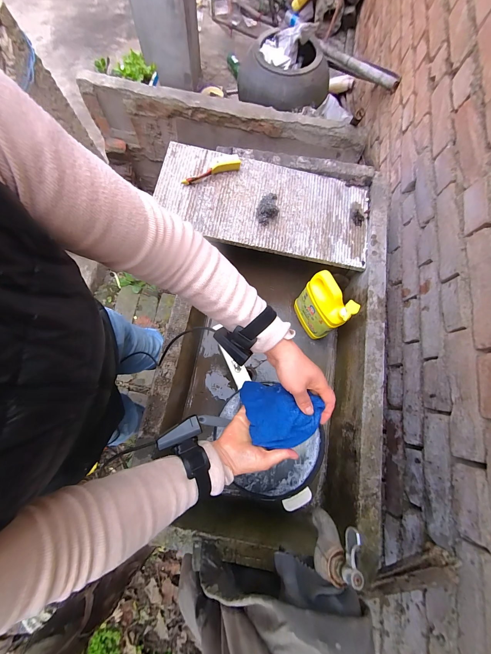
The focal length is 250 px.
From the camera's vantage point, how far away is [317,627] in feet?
0.748

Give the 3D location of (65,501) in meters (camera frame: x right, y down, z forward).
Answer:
(-0.190, 0.185, 0.255)

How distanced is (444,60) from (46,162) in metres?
1.089

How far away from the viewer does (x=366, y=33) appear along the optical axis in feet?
5.017

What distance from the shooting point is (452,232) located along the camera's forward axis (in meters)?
0.572

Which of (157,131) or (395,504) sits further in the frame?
(157,131)

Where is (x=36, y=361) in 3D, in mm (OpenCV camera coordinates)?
(-148, 25, 172)

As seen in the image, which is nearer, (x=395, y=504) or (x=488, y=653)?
(x=488, y=653)

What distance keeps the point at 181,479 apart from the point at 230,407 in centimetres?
31.0

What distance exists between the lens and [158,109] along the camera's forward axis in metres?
1.029

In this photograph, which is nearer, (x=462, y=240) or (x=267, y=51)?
(x=462, y=240)

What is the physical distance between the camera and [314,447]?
2.072ft

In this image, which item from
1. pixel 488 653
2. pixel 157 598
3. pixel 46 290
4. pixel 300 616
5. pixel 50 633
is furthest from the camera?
pixel 157 598

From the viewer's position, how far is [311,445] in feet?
2.079

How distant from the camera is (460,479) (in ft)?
1.452

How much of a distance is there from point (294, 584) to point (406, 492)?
1.462 feet

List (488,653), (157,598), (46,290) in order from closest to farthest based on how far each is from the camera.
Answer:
(46,290), (488,653), (157,598)

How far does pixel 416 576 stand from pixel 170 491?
0.481m

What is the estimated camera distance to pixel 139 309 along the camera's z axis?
1.354 metres

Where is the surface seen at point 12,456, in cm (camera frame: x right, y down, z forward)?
(-15.7, 8.8, 16.3)

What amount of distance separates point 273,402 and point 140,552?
768 mm

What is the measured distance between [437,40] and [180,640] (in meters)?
2.295

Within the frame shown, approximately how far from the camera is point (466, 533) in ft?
1.370
